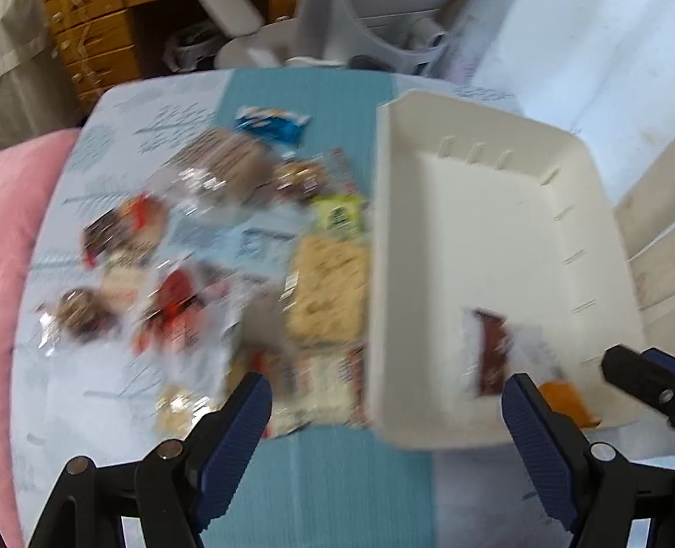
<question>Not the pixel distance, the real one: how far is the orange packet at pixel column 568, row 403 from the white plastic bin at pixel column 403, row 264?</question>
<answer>192 mm</answer>
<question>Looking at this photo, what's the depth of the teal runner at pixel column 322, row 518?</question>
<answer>236 mm</answer>
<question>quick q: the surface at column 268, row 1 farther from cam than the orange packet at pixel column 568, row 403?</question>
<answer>yes</answer>
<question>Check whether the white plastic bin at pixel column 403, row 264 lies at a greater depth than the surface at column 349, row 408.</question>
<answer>yes</answer>
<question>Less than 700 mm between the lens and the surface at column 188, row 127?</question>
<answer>yes</answer>
